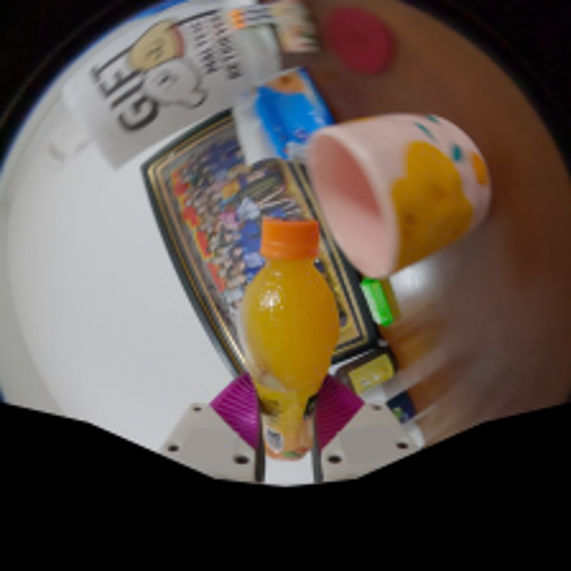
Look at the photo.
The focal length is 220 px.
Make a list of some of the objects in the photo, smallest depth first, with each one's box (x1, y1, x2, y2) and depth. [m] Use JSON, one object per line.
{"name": "pink cup", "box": [308, 115, 492, 278], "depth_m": 0.073}
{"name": "blue snack package", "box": [255, 69, 334, 161], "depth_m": 0.227}
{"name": "green plastic object", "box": [359, 278, 395, 326], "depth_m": 0.353}
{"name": "blue snack package", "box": [387, 393, 416, 423], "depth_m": 0.364}
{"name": "yellow small box", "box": [349, 354, 395, 393], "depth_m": 0.392}
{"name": "framed picture", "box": [143, 112, 377, 375], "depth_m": 0.431}

